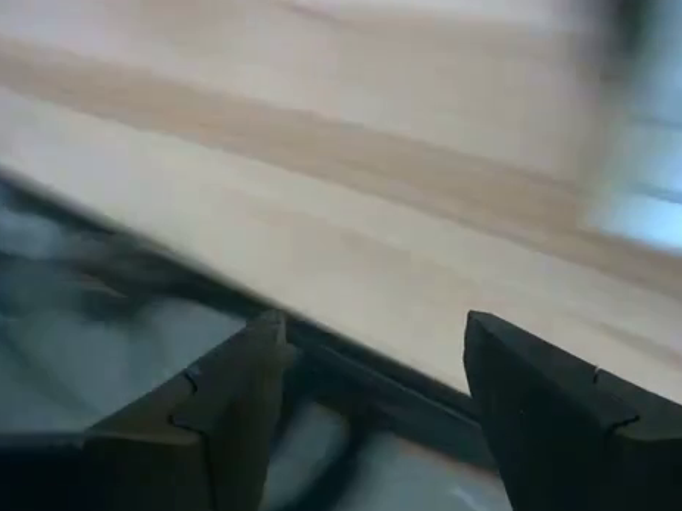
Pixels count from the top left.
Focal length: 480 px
Of the two, the spot at pixel [511, 134] and the spot at pixel [167, 94], the one nearest the camera is the spot at pixel [511, 134].
Relative to the camera, the spot at pixel [233, 258] sits at a depth of 232 mm.
The image puts the spot at pixel [419, 292] at a depth of 176 mm.
